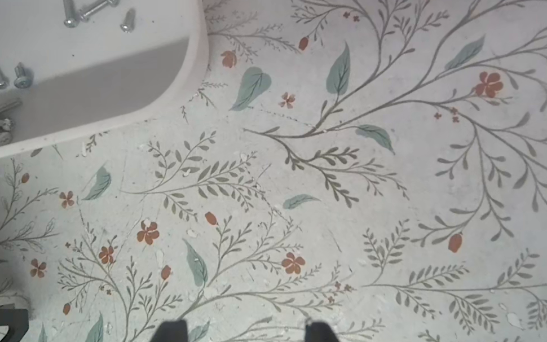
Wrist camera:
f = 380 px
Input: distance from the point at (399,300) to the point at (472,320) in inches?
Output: 1.7
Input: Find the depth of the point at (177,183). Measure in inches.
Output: 10.7
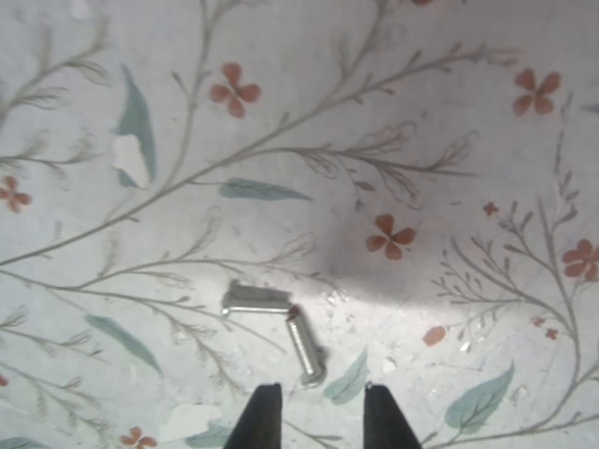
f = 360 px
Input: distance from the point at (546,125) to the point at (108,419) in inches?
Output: 7.6
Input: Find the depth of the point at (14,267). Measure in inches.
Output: 5.6
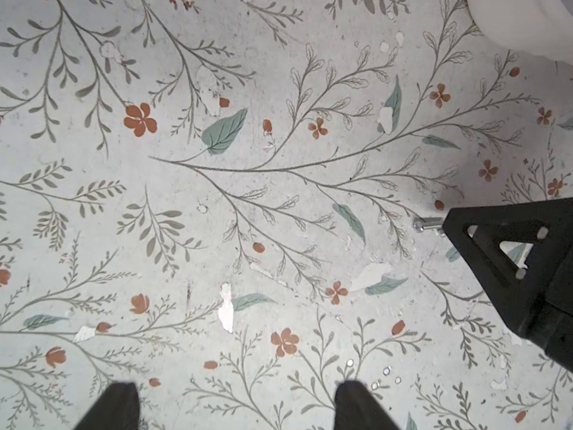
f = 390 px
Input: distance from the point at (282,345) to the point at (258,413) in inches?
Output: 1.8
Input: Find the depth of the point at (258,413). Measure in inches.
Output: 10.4
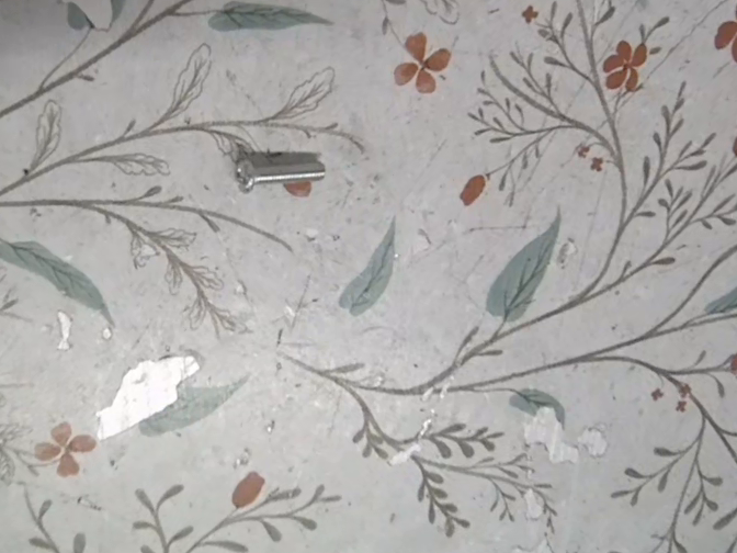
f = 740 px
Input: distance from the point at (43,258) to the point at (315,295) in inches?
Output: 2.9
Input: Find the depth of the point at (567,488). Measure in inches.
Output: 10.1
